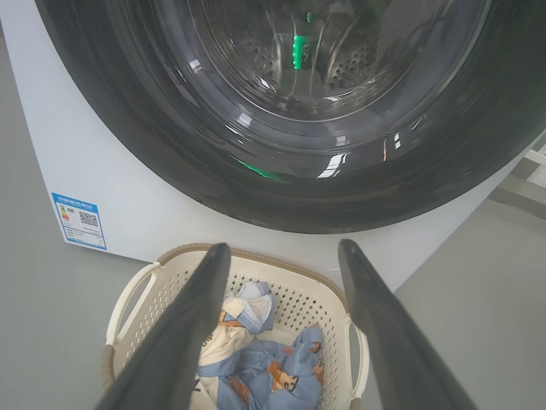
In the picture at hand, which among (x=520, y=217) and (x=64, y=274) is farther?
(x=520, y=217)

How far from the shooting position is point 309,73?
0.331 metres

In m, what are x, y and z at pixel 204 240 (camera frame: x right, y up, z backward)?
(-0.109, -0.058, -0.456)

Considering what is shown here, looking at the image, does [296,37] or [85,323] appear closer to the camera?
[296,37]

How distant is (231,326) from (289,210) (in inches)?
7.18

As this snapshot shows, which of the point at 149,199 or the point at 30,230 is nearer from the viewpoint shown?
the point at 149,199

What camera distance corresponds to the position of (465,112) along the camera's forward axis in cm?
26.7

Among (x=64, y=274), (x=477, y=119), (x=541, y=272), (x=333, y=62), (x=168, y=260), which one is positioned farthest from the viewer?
(x=541, y=272)

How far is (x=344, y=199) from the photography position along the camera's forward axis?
33.3 centimetres

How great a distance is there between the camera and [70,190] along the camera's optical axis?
41.8 centimetres

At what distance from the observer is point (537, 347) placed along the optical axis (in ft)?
2.054

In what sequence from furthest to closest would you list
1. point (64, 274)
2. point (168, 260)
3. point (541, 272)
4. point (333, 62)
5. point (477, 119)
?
point (541, 272) → point (64, 274) → point (168, 260) → point (333, 62) → point (477, 119)

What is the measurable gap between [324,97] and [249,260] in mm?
258

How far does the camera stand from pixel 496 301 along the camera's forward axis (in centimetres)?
71.9

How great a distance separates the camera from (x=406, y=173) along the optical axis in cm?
30.7

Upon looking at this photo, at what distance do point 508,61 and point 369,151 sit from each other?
0.147 metres

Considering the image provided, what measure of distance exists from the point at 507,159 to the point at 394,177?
111 mm

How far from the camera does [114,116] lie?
30.6 centimetres

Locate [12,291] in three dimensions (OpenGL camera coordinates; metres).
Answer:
(-0.405, -0.135, -0.438)

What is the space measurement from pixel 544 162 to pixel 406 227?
4.736ft

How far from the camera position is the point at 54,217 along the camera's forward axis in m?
0.555

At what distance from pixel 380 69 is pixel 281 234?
0.840ft

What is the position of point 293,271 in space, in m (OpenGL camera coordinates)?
(0.034, -0.107, -0.439)
